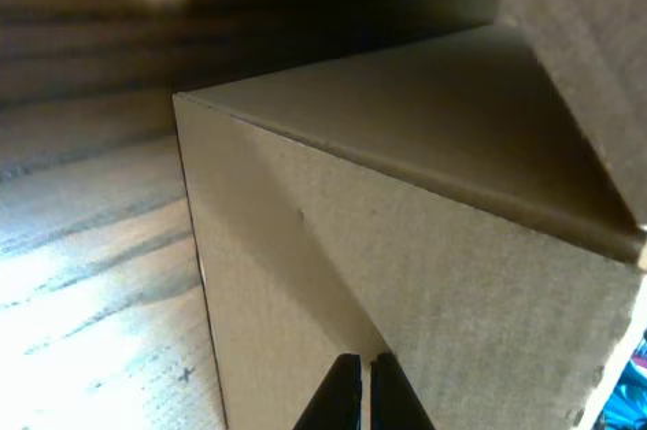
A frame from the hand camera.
1. What translation, sideways and vertical only, points the jaws at the cardboard at 396,181?
right by 6mm, up by 45mm
2. Report the depth value at the cardboard at 396,181.
74mm
